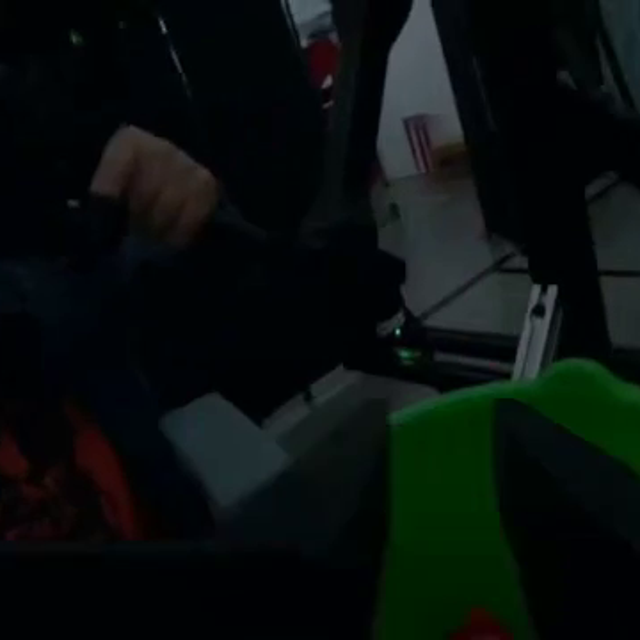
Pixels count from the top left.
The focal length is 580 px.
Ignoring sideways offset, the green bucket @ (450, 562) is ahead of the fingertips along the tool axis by 9.8cm.
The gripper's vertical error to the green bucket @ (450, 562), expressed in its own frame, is 12.5cm down.
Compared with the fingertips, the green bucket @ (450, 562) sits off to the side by 1.5cm to the right.
